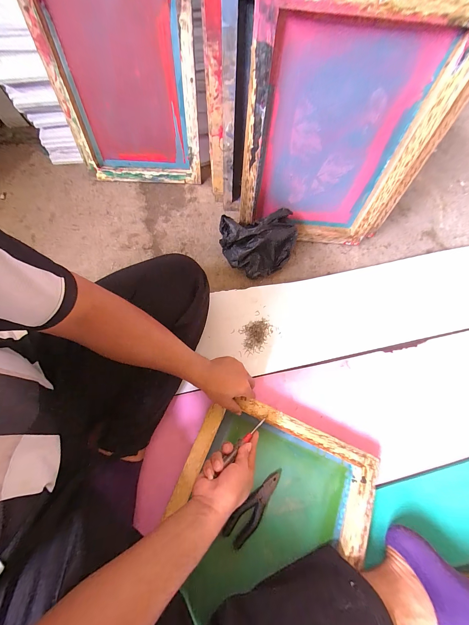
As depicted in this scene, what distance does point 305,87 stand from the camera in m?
0.41

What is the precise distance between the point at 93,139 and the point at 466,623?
130.2 cm

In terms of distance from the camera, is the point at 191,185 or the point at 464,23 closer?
the point at 464,23

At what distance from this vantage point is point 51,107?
625 millimetres

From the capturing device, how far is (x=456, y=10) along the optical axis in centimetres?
33.1

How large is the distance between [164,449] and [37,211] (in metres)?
0.78

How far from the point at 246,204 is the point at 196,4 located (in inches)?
16.09

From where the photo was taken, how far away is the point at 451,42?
365 millimetres

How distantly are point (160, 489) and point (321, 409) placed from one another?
386 mm

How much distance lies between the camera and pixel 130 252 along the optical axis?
2.262 ft

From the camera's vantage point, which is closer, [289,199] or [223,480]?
[223,480]

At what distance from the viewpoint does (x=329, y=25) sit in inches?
13.73

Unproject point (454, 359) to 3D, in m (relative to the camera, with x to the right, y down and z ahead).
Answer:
(0.556, 0.120, 0.602)

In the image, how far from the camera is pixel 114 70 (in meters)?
0.66

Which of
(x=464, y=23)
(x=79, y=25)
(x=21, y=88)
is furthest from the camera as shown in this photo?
(x=21, y=88)

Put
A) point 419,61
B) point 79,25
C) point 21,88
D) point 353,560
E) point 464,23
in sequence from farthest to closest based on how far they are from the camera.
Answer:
point 21,88 > point 79,25 > point 353,560 > point 419,61 > point 464,23

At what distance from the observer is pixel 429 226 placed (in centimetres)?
74.9

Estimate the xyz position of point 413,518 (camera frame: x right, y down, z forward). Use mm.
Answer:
(356, 408, 472)

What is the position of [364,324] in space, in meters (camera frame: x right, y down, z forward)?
(0.351, 0.031, 0.642)

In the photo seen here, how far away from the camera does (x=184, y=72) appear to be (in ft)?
1.88

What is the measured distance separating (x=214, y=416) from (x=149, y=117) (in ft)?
3.15

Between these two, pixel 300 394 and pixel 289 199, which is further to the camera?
pixel 289 199

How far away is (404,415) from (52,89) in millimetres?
1171
